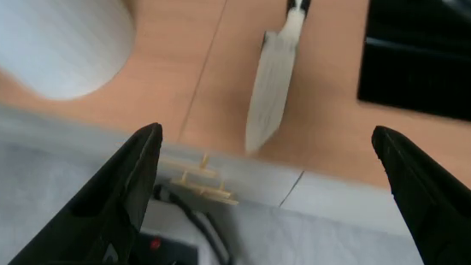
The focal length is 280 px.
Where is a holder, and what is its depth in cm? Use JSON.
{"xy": [54, 38], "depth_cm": 27.1}
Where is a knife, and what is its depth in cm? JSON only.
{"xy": [274, 88], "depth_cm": 34.5}
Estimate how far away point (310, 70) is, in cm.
36.7
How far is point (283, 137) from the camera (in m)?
0.340
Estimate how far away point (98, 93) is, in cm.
36.2
